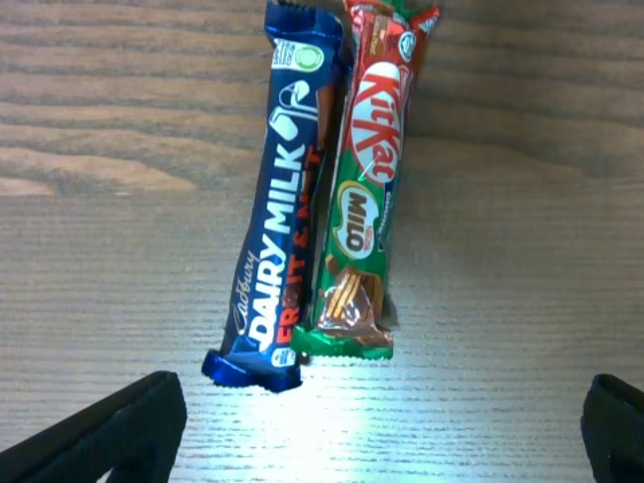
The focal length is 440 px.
- how far forward must the claw go to be level with the KitKat Milo bar @ <341, 330>
Tell me briefly.
- 5.8 cm from the fingertips.
- Is the KitKat Milo bar @ <341, 330> on the left or right of the gripper as seen in the photo? Answer in a sentence.
- For the KitKat Milo bar @ <341, 330>, it's left.
